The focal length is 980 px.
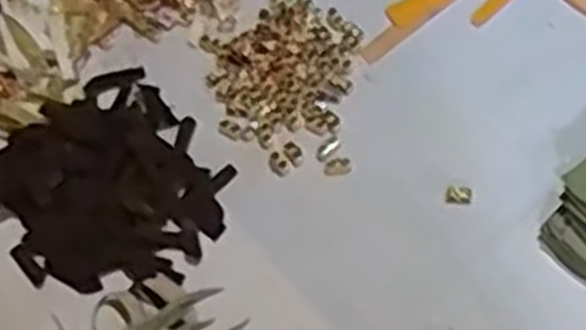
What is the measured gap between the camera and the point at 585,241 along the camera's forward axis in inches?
22.30

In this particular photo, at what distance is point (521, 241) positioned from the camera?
1.981 feet

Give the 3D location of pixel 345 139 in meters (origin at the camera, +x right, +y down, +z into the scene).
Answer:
(0.035, -0.017, 0.657)

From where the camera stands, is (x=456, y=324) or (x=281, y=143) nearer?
(x=456, y=324)

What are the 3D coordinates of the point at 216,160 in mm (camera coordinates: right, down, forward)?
(-50, -3, 670)

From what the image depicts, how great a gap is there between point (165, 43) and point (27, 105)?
0.345 feet

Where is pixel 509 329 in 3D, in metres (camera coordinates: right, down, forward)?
(0.129, 0.099, 0.577)

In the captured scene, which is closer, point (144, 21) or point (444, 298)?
point (444, 298)

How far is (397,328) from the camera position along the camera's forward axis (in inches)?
23.16

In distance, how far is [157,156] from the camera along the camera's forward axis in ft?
2.160

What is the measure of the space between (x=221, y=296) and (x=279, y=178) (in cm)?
9.0

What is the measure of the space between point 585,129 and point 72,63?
0.364 m

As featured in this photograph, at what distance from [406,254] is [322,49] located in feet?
0.555

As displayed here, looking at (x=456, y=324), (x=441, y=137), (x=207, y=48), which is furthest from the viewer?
(x=207, y=48)

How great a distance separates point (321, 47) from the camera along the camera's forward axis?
69.8cm

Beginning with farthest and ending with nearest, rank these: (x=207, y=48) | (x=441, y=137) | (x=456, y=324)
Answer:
(x=207, y=48) → (x=441, y=137) → (x=456, y=324)

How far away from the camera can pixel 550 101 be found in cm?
65.1

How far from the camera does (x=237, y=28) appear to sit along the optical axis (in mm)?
722

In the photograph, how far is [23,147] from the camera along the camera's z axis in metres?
0.677

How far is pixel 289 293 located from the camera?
61.4 cm

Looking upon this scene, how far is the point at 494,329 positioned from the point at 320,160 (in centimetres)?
16.4

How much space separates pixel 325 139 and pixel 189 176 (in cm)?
9.3

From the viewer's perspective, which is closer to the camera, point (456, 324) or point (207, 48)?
point (456, 324)
